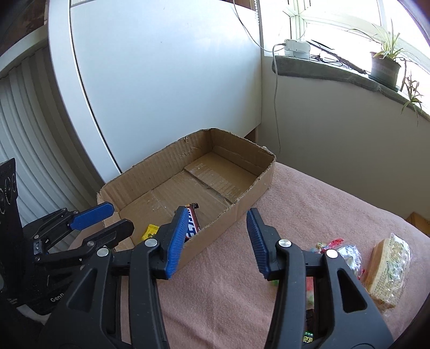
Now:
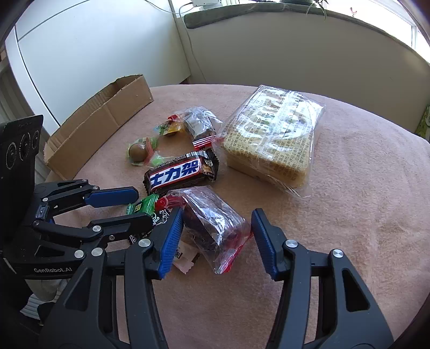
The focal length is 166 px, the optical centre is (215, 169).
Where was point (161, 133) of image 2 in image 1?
hidden
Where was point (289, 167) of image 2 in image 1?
out of view
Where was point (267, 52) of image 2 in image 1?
[348, 128]
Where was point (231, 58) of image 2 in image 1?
[312, 122]
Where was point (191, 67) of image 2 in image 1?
[264, 114]
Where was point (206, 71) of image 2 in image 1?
[281, 126]
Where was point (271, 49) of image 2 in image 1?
[353, 126]
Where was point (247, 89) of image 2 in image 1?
[364, 206]
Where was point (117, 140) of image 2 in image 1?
[242, 246]
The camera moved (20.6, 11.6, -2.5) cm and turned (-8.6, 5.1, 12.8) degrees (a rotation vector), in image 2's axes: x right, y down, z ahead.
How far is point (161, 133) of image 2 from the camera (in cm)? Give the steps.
Match in image 1: hidden, so can't triangulate
Depth by eye ≈ 20.4 cm
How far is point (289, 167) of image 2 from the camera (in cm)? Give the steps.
Match in image 1: out of view, so can't triangulate
Depth by eye ≈ 11.5 cm
